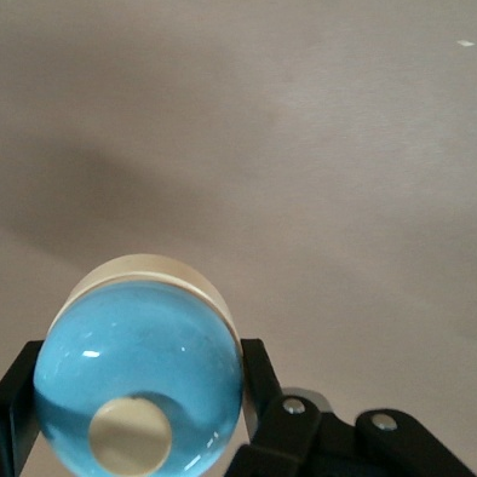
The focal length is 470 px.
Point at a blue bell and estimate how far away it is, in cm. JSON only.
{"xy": [141, 400], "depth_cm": 11.0}
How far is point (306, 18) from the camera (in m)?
0.246
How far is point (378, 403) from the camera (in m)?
0.293
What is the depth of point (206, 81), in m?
0.256
